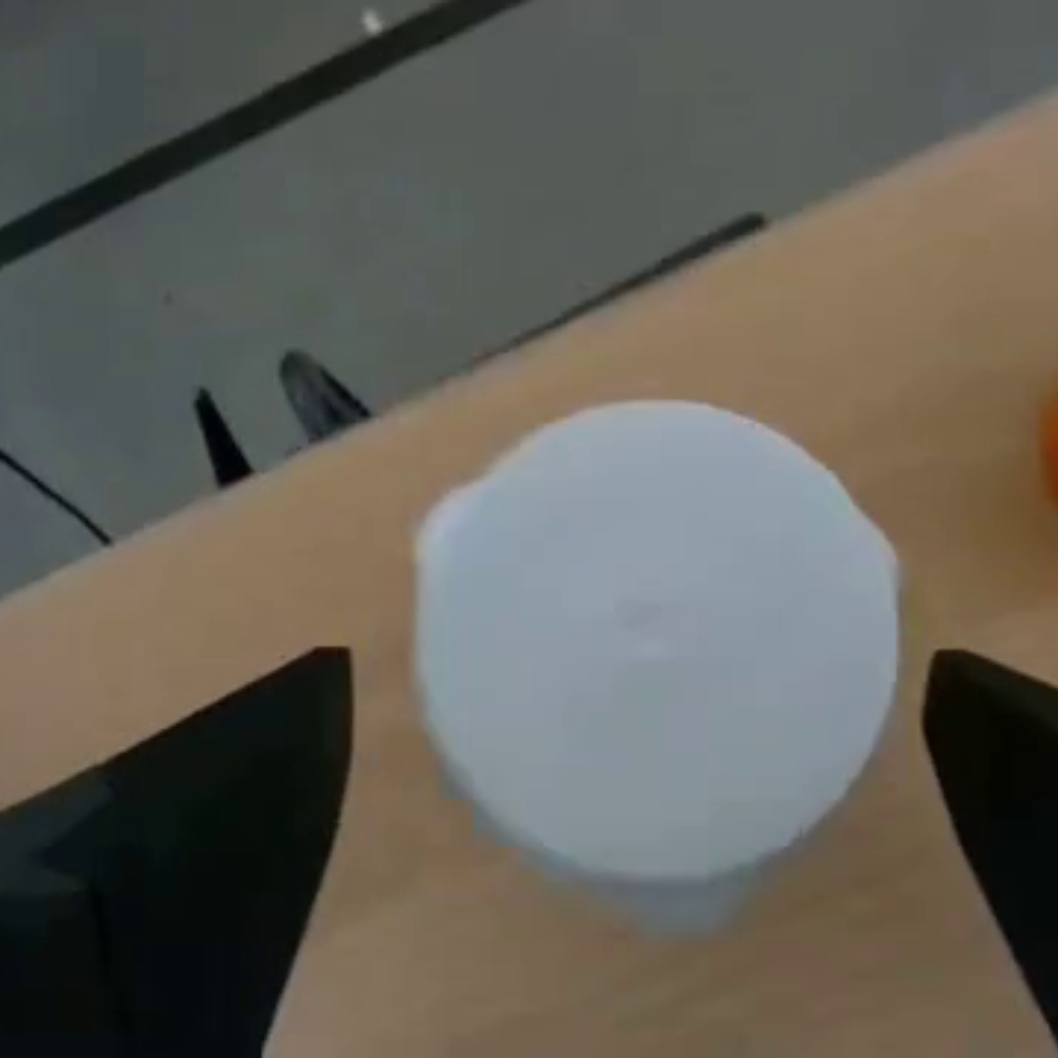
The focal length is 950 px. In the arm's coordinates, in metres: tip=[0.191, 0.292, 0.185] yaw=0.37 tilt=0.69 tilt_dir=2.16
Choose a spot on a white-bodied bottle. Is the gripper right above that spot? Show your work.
White-bodied bottle: pixel (653, 648)
Where the gripper would land: (662, 703)
Offset right in the image ≈ 0.003 m
Offset up in the image ≈ 0.000 m
Image right, in the arm's axes = (cos(yaw), sin(yaw)) = (cos(0.37), sin(0.37)) = (0.932, 0.362)
Image up, in the arm's axes = (-sin(yaw), cos(yaw)) = (-0.362, 0.932)
Move = offset right × image right + offset up × image up = 0.003 × (0.932, 0.362) + 0.000 × (-0.362, 0.932) = (0.003, 0.001) m
Goal = tip + move = (0.191, 0.292) + (0.003, 0.001) = (0.194, 0.293) m
Length of the move = √(0.003² + 0.001²) = 0.003 m
Lined up (within 0.02 m)? 0.003 < 0.02, so yes
